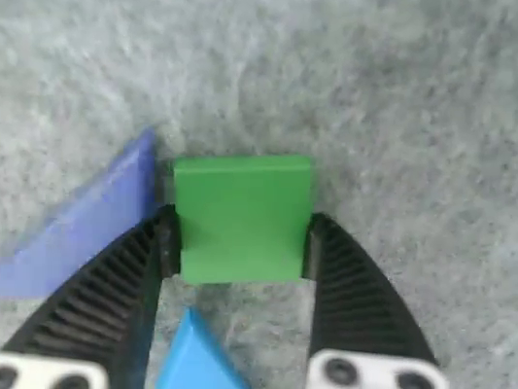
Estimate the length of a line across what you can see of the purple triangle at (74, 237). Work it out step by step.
Actual span ≈ 5.6 cm
Edge pixels: (8, 296), (155, 165)
Span in pixels = √((155 − 8)² + (296 − 165)²) = 197 px
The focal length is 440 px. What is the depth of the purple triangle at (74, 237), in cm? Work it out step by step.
Depth = focal length × actual span / span in pixels = 440 × 5.6 / 197 = 12.5 cm
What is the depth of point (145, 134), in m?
0.115
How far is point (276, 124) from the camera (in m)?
0.114
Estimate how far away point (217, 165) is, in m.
0.110
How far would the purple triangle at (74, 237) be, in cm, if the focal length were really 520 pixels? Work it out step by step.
Depth = focal length × actual span / span in pixels = 520 × 5.6 / 197 = 14.8 cm
